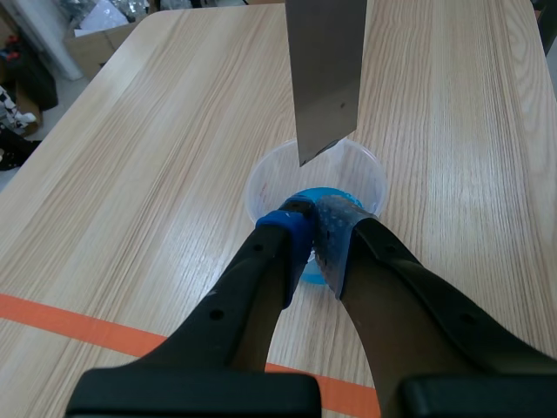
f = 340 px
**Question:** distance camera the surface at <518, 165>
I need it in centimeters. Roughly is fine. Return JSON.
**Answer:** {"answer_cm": 31}

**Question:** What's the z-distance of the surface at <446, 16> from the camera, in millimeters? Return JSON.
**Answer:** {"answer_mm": 461}

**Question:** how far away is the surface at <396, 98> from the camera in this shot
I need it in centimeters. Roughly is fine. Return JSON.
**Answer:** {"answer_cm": 39}

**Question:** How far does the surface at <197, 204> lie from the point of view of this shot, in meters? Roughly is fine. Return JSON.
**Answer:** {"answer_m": 0.35}

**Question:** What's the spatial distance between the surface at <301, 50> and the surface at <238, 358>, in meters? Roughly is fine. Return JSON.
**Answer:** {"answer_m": 0.12}

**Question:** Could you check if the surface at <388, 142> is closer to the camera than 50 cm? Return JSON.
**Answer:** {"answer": true}

